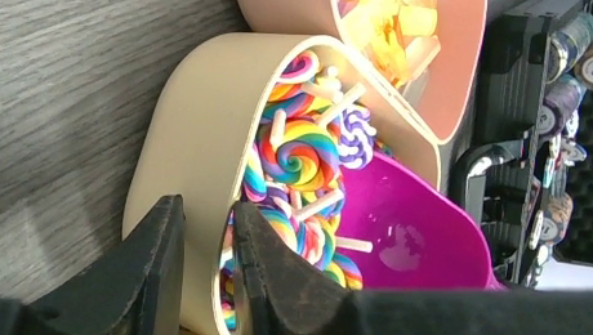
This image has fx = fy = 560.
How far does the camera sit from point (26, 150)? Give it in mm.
134 millimetres
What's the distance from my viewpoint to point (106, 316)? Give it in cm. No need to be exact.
7 centimetres
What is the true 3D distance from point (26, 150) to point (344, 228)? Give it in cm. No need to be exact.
16 centimetres
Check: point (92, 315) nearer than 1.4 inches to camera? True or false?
false
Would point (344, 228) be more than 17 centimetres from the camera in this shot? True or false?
true
